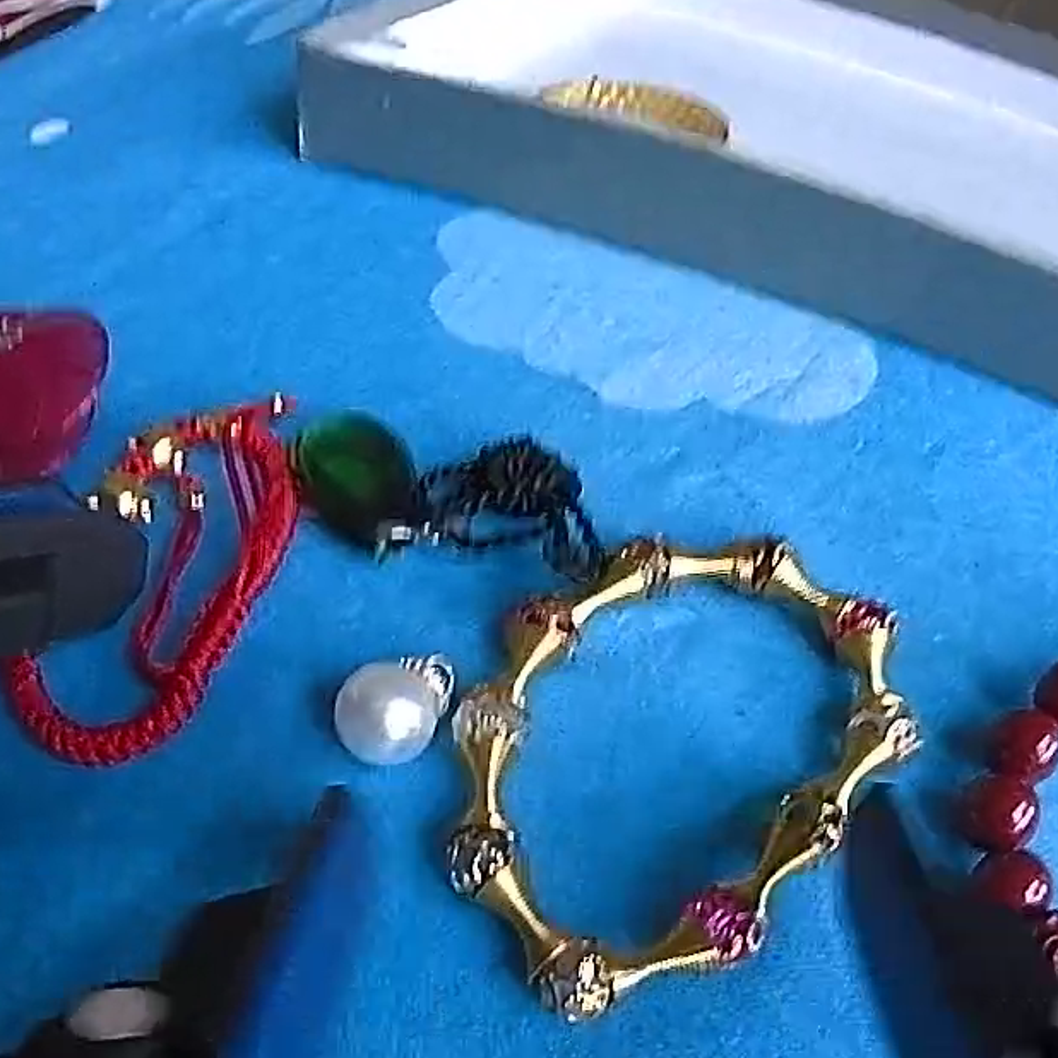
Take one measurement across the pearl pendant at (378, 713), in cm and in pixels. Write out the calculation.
Physical size ≈ 1.6 cm
Edge pixels: (332, 718), (446, 707)
Size in pixels = √((446 − 332)² + (718 − 707)²) = 115 px
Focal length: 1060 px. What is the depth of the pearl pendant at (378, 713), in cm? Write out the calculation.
Depth = focal length × physical size ÷ size in pixels = 1060 × 1.6 ÷ 115 = 14.7 cm
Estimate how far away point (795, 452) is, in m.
0.190
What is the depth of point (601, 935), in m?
0.127
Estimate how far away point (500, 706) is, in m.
0.144
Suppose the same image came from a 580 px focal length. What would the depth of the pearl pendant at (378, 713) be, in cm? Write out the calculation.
Depth = focal length × physical size ÷ size in pixels = 580 × 1.6 ÷ 115 = 8.1 cm
